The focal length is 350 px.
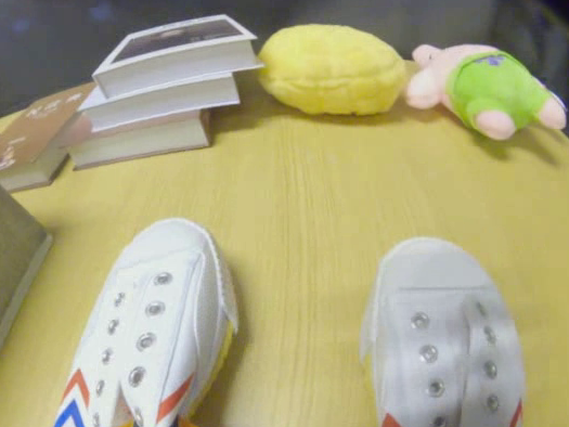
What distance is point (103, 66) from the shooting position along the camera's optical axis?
31.5cm

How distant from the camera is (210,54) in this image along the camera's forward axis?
1.039 ft

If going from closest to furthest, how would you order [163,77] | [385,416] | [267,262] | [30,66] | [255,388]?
[385,416] < [255,388] < [267,262] < [163,77] < [30,66]

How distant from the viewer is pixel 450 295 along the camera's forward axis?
0.568 ft

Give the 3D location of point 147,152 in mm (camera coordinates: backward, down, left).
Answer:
(-353, -79, 137)

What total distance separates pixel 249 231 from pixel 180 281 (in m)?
0.11

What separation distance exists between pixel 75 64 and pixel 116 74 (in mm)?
509

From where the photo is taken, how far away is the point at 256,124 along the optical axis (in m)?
0.39

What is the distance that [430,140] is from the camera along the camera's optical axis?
350 millimetres

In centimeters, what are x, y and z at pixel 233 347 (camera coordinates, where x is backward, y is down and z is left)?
(-19.7, 9.1, 2.8)

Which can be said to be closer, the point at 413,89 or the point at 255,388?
the point at 255,388

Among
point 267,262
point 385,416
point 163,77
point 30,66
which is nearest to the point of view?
point 385,416

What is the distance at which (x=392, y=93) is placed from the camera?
35.4 cm

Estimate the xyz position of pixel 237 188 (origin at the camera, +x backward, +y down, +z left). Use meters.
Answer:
(-0.307, -0.025, 0.039)

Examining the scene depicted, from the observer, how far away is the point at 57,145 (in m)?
0.36

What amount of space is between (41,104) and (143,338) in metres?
0.56

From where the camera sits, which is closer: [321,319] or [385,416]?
[385,416]

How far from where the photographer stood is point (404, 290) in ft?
0.58

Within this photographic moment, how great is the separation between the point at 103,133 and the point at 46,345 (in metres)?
0.25

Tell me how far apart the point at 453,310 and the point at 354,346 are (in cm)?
6.5

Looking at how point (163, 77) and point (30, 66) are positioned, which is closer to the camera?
point (163, 77)

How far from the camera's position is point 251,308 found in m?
0.22

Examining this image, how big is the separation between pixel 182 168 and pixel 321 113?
6.88 inches
